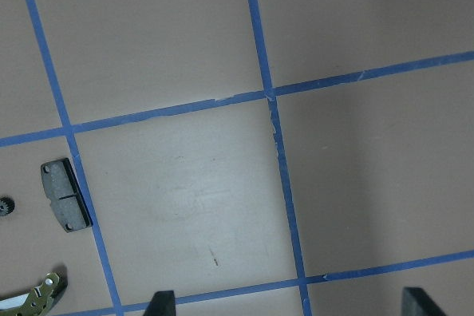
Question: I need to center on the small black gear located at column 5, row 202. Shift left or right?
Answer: left

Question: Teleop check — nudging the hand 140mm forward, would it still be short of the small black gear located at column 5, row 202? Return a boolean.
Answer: True

